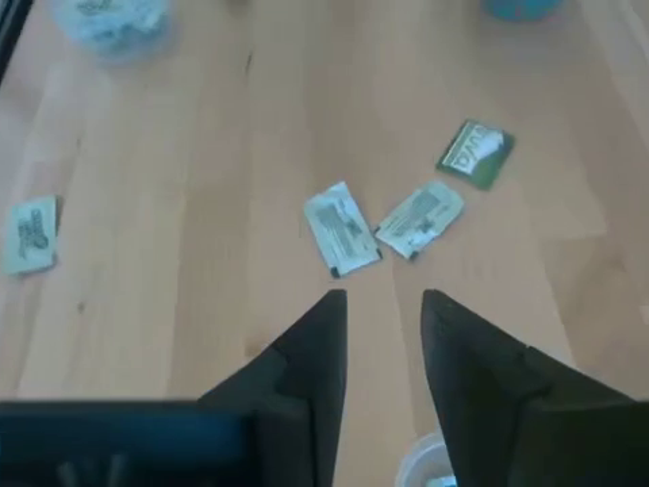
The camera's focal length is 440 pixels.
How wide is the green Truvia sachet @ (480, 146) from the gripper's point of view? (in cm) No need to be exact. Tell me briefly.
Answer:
Something like 4 centimeters.
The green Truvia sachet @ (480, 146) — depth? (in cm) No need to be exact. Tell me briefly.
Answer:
Roughly 31 centimeters.
